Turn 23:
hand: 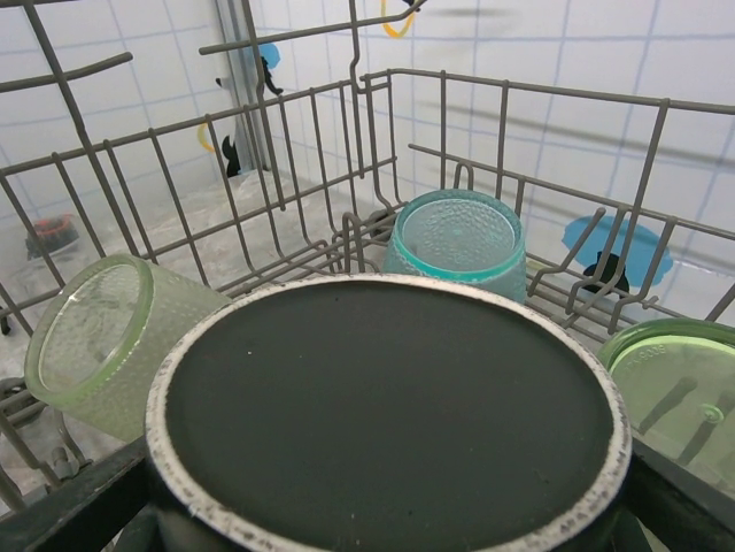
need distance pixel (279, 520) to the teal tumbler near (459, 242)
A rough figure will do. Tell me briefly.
It comes to 141 millimetres.
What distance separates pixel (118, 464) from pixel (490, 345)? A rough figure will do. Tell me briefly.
I'd say 70 millimetres.
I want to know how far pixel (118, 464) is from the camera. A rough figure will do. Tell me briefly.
Somewhere near 68 millimetres.
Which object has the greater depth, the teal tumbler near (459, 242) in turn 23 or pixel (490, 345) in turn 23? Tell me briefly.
My answer is the teal tumbler near (459, 242) in turn 23.
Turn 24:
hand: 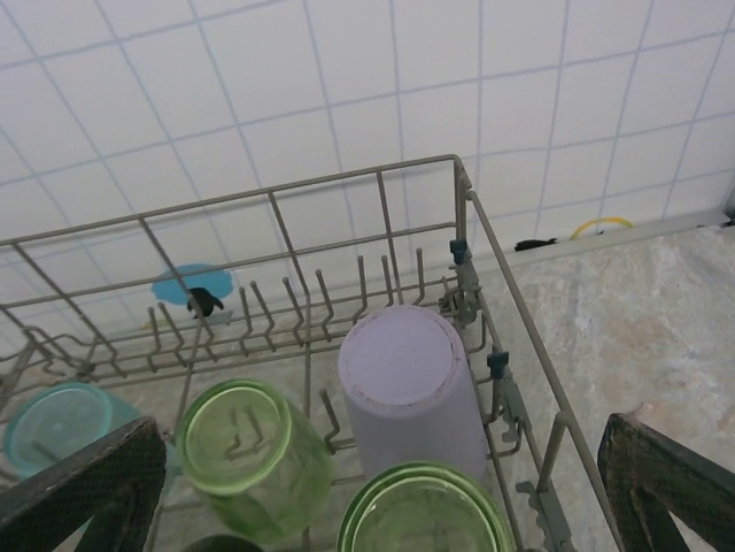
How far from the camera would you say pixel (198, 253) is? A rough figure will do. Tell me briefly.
It's 474 millimetres away.
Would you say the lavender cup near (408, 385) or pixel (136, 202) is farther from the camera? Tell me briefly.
Pixel (136, 202).
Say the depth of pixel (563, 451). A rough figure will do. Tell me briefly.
Roughly 335 millimetres from the viewpoint.
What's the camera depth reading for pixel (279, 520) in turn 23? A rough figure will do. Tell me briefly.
About 57 millimetres.
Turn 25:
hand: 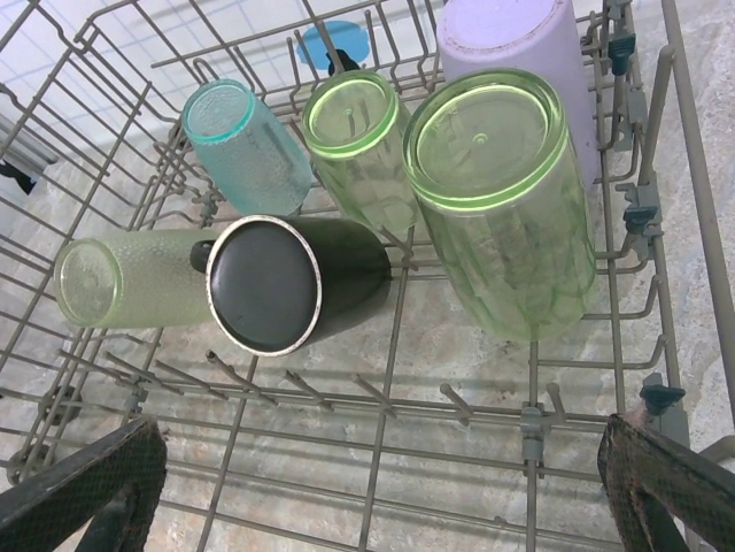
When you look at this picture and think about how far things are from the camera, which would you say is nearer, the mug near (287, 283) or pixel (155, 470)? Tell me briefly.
Looks like pixel (155, 470).
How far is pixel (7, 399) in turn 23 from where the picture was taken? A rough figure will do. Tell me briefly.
It's 288 millimetres away.
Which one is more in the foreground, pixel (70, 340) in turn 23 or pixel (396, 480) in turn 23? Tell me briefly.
Pixel (396, 480) in turn 23 is closer.
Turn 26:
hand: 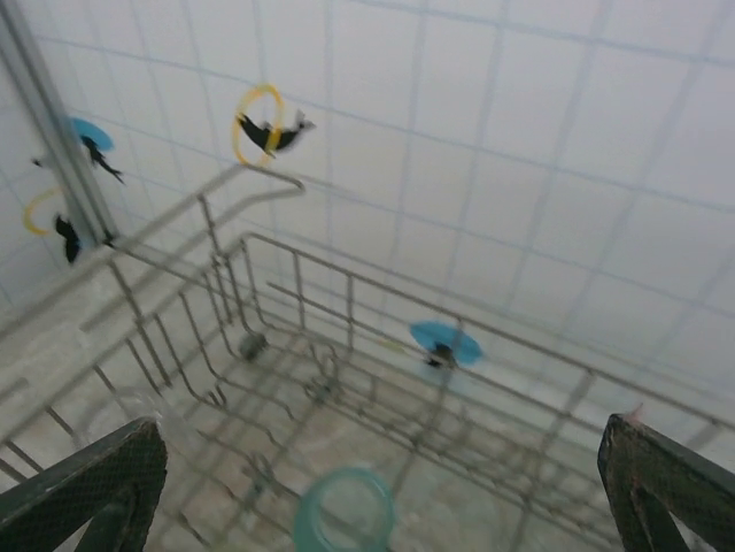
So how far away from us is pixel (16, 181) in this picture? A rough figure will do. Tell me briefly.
It's roughly 592 millimetres from the lens.
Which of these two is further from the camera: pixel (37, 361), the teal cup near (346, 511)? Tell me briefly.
I think pixel (37, 361).
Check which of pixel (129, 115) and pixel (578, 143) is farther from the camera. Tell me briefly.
Pixel (129, 115) is further away.
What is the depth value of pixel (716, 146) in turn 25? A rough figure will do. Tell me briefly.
I'd say 317 millimetres.
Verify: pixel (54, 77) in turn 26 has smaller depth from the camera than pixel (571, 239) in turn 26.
no
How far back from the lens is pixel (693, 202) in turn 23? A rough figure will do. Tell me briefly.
I'd say 326 millimetres.
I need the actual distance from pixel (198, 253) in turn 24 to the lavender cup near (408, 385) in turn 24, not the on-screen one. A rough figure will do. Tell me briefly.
Approximately 346 millimetres.
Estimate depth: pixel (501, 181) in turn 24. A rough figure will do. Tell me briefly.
It's roughly 461 millimetres from the lens.
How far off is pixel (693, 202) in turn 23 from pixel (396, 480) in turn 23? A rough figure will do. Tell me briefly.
Roughly 359 millimetres.
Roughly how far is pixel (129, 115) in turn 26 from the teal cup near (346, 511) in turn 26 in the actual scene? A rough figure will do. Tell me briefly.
About 507 millimetres, straight-line.
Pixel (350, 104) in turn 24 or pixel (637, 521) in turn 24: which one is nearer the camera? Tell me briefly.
Pretty sure it's pixel (637, 521) in turn 24.
